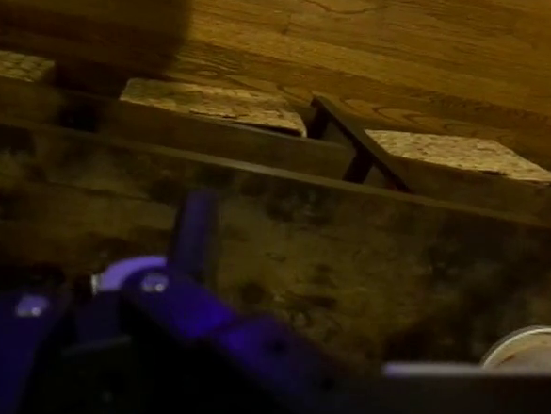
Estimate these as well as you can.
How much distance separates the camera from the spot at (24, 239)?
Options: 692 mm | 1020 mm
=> 692 mm
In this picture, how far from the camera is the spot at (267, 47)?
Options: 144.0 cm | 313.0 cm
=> 144.0 cm
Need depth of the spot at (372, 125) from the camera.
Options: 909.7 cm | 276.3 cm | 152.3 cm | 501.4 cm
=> 152.3 cm
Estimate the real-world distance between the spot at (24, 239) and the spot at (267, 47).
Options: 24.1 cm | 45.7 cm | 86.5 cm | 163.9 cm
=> 86.5 cm
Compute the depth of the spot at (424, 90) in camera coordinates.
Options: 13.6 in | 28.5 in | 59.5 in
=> 59.5 in
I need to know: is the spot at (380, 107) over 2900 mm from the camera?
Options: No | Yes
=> No
